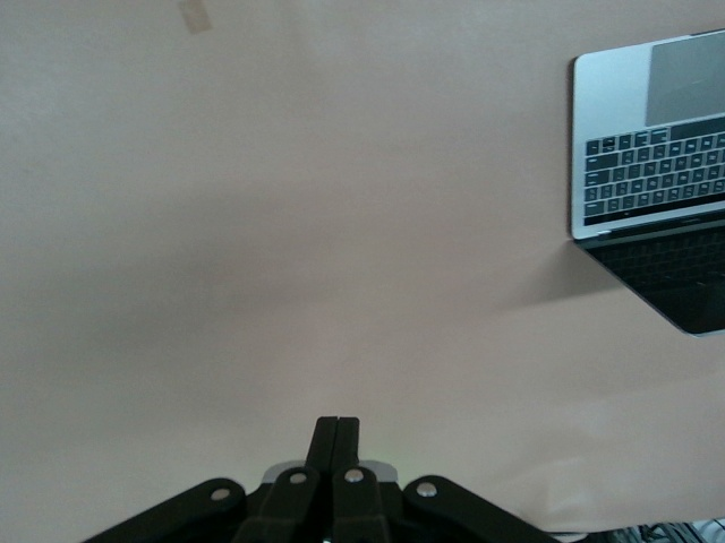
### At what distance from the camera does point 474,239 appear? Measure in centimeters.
53.8cm

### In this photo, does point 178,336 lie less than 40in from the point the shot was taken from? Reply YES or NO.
YES

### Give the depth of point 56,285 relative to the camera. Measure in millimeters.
523mm

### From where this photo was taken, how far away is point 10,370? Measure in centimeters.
56.3cm

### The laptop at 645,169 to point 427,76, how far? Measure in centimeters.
28.2cm

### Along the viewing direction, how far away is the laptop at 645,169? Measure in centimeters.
51.4cm

